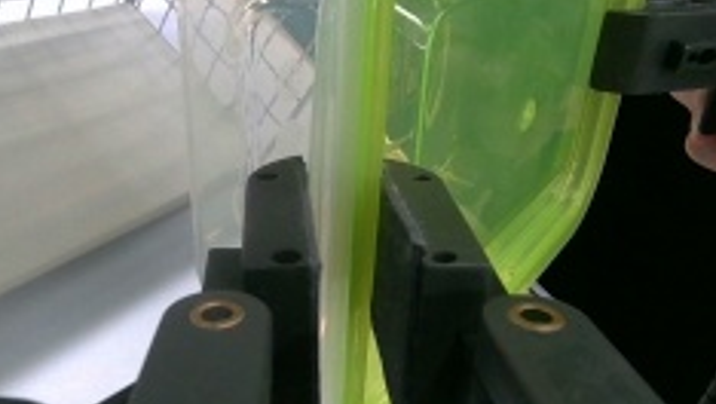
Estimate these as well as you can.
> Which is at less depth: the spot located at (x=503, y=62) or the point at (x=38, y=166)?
the spot located at (x=503, y=62)
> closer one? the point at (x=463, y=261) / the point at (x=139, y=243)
the point at (x=463, y=261)
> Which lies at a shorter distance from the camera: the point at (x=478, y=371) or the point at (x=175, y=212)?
the point at (x=478, y=371)
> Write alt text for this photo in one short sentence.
Black gripper jaws close around the edges of clear and bright green translucent plastic pieces.
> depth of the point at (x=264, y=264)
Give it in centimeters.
8.2 centimetres
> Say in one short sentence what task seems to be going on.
A gripper seems to be grasping the edges of translucent plastic items, one clear and one green.
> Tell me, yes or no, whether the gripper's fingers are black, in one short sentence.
Yes, the gripper's fingers are black.
